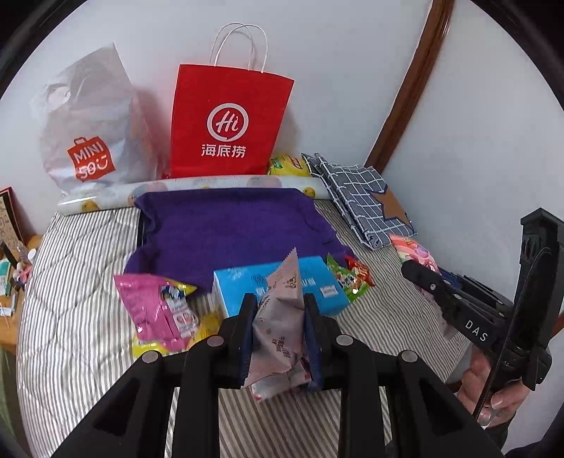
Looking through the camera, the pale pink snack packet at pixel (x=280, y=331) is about 10.3 centimetres away.
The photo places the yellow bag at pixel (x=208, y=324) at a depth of 19.4 centimetres.
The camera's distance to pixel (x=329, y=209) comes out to 53.3 centimetres.
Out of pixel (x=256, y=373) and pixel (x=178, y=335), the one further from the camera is pixel (x=178, y=335).
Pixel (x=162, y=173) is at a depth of 43.1 centimetres.
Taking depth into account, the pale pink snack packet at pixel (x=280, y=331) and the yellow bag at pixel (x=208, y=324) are 11.9 centimetres apart.
